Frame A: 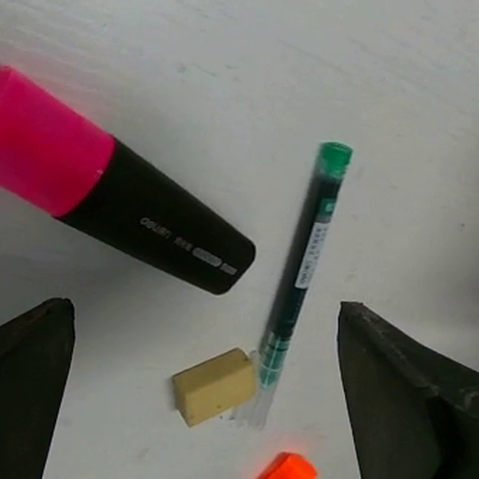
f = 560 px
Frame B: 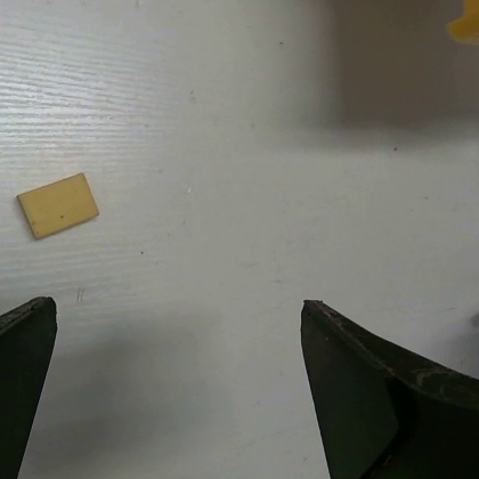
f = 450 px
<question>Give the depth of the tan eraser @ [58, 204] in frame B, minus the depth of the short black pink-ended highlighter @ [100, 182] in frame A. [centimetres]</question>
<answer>6.7 cm</answer>
